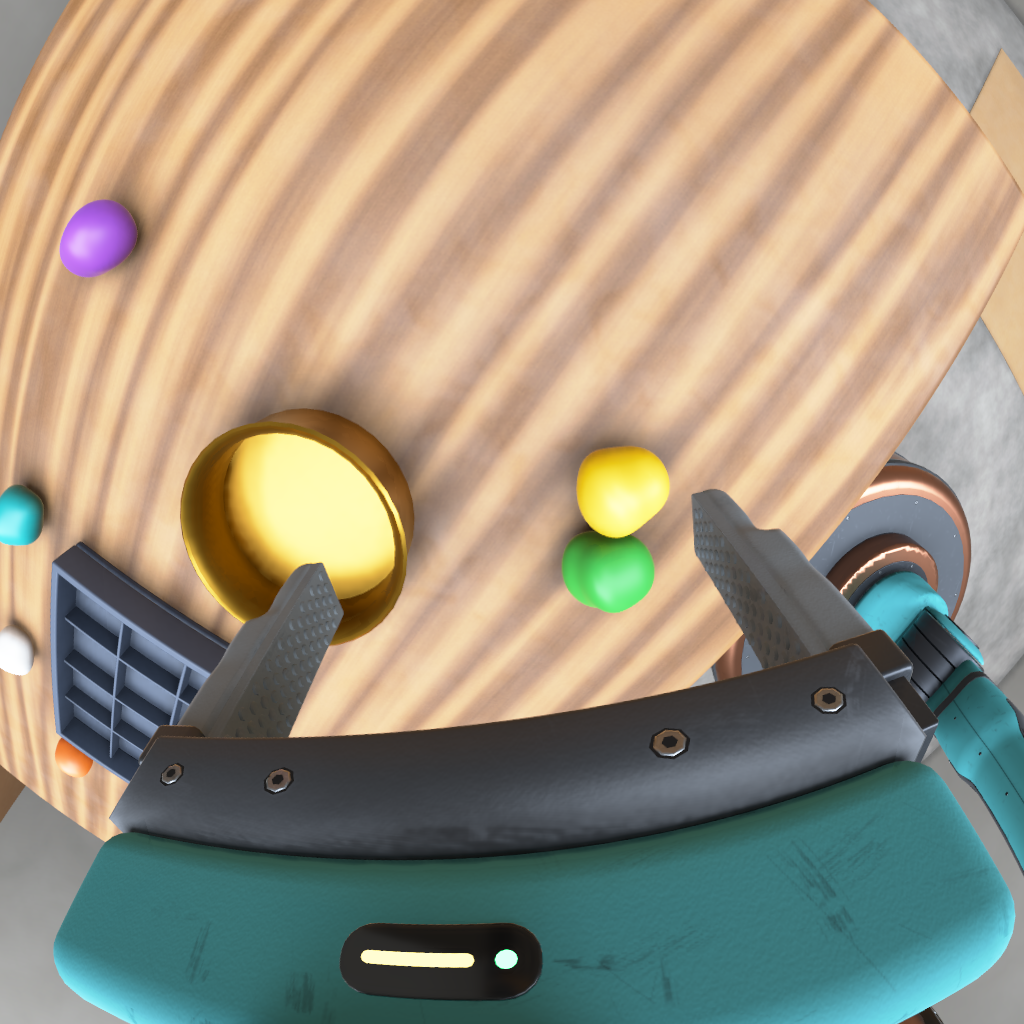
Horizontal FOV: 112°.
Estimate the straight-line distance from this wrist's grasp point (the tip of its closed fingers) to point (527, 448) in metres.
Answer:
0.145

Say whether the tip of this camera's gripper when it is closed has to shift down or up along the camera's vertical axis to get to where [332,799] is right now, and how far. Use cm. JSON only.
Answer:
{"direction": "down", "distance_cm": 2.2}

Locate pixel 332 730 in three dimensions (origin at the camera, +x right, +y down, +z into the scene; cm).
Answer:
(-14.6, 17.8, 38.4)

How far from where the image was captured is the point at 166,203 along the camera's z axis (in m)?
0.224

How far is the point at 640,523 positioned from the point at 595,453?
0.043m

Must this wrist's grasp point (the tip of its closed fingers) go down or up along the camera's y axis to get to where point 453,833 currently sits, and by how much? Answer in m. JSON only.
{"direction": "down", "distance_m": 0.021}

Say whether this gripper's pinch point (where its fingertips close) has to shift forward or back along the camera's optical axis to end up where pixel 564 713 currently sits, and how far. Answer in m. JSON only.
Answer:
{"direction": "back", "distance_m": 0.089}

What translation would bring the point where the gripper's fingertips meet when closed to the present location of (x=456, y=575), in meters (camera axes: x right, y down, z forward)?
(-0.033, 0.026, 0.170)

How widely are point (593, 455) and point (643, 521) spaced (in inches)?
1.69

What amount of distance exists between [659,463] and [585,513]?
0.047 metres

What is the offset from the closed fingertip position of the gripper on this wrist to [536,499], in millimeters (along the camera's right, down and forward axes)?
(16, -21, 149)

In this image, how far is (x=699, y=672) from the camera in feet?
1.170

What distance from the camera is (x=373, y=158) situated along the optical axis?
22.3 centimetres

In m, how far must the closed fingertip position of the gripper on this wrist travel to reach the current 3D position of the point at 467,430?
0.147

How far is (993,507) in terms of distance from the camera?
1.167m

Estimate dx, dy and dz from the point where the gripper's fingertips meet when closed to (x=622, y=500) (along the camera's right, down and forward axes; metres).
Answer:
(0.056, -0.019, 0.100)

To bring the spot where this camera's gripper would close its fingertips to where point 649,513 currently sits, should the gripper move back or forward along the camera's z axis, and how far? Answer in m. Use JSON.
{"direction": "forward", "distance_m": 0.111}

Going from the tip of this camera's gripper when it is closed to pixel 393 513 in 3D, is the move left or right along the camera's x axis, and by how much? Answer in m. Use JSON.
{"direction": "left", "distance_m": 0.057}

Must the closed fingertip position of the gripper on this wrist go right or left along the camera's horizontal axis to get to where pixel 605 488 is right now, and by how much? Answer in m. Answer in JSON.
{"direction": "right", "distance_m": 0.047}

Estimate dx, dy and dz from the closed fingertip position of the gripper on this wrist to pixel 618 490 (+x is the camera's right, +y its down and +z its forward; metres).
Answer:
(0.053, -0.024, 0.099)
